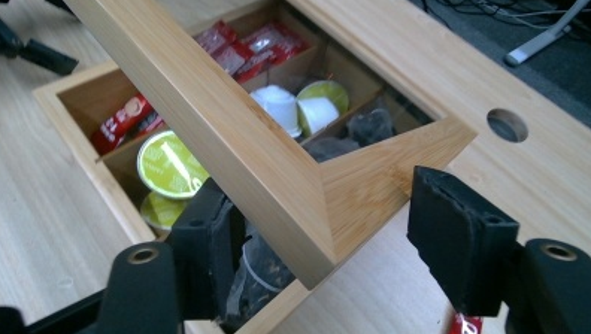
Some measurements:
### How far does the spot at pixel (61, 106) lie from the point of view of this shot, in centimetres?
approx. 22.3 centimeters

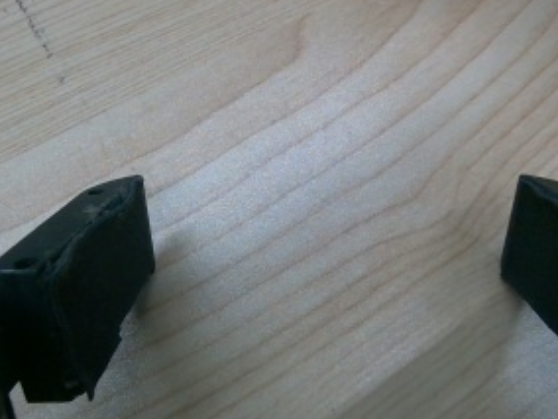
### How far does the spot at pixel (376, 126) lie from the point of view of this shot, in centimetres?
approx. 11.4 centimeters

